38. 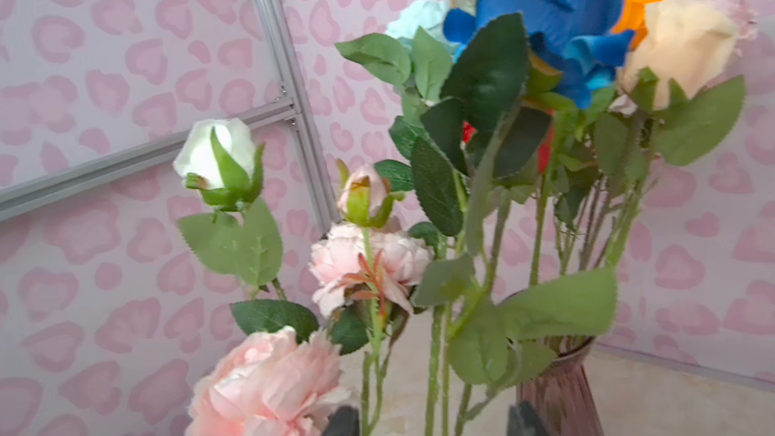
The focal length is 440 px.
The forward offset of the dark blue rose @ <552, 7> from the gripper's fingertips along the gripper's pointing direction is 10.5 centimetres.
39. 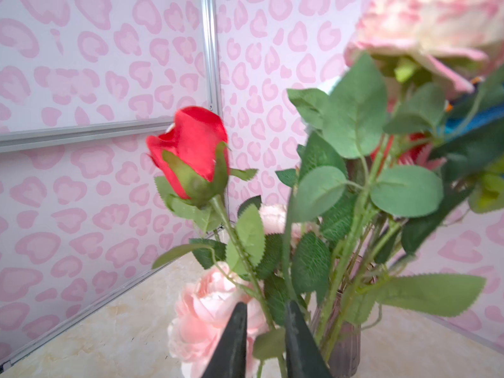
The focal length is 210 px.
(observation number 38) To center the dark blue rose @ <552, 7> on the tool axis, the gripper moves 4.7 centimetres to the right and 6.8 centimetres up.
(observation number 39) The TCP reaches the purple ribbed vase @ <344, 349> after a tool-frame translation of 14.1 centimetres to the right, 30.6 centimetres down and 15.0 centimetres forward.
